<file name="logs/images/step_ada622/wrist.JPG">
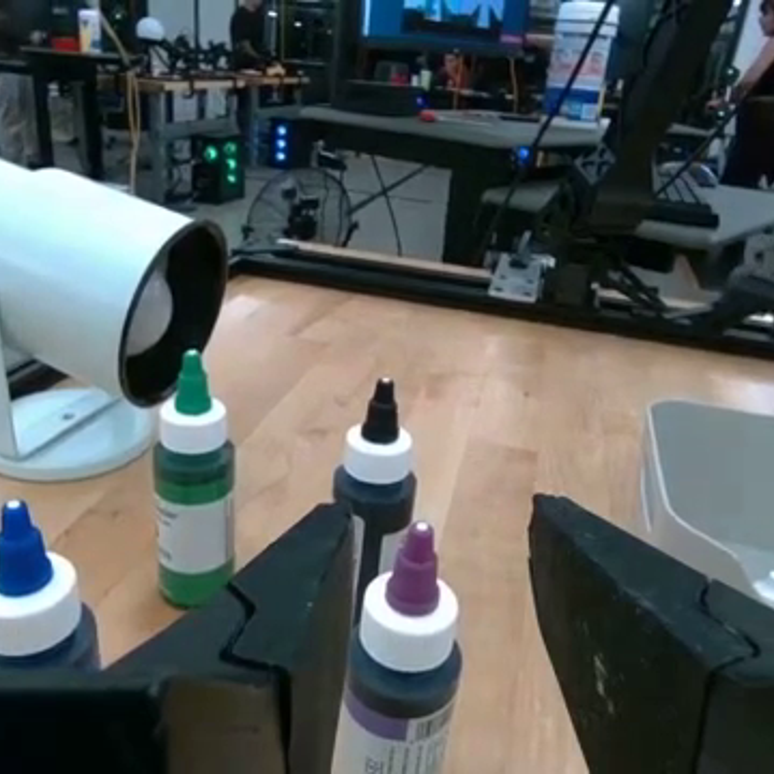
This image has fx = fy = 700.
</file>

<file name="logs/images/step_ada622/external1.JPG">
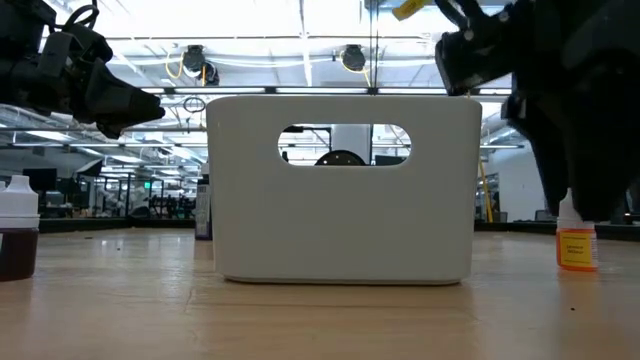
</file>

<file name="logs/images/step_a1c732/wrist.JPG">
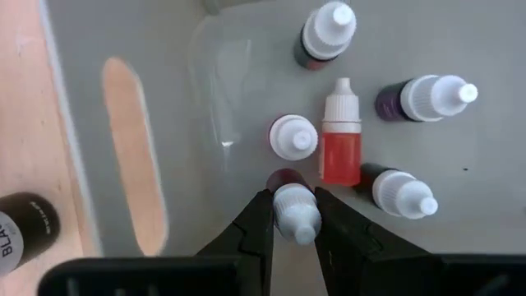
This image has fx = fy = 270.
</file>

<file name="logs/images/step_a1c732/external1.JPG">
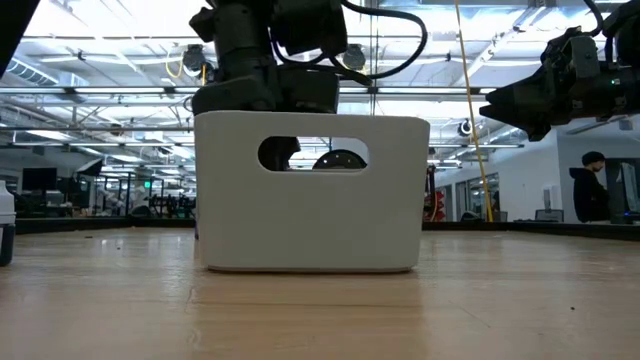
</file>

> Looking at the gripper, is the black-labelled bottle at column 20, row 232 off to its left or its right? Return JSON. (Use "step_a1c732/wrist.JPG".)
{"estimate": "left"}
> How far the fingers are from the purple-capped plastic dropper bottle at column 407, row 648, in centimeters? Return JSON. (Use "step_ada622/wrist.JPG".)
{"estimate_cm": 9.0}
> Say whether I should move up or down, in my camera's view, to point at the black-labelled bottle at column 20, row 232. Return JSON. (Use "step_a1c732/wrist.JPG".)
{"estimate": "down"}
